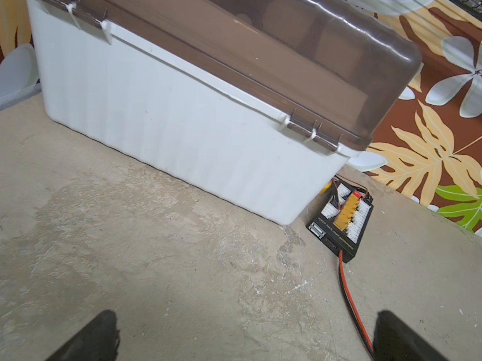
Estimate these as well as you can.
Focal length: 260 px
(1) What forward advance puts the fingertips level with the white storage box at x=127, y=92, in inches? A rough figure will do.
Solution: It's 8 in.
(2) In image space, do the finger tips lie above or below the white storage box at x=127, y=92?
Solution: In the photo, the finger tips are below the white storage box at x=127, y=92.
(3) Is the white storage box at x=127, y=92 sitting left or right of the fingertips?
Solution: Left, I think.
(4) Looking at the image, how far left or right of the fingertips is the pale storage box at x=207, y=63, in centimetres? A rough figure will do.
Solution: 3 cm left, more or less.
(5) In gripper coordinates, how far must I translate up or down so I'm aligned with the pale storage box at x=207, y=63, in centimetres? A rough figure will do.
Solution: You'd move 7 cm up.
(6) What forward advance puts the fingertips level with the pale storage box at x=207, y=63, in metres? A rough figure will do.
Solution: 0.17 m forward.
